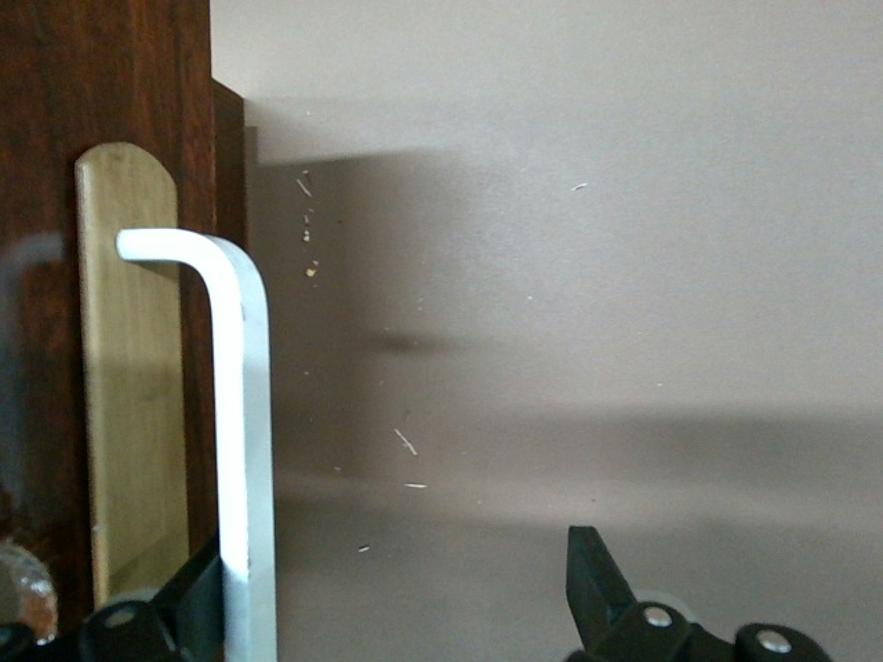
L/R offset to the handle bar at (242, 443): left by 36mm
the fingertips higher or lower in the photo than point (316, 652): higher
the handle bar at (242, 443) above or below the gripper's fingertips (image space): above
